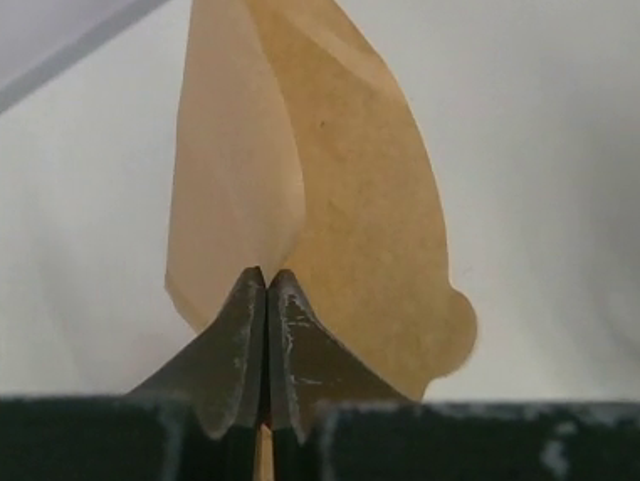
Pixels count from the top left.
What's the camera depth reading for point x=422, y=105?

around 43.0 cm

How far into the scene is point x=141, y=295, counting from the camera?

around 47.0 cm

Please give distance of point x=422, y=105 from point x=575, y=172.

around 10.2 cm

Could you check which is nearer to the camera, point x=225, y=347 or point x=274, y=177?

point x=225, y=347

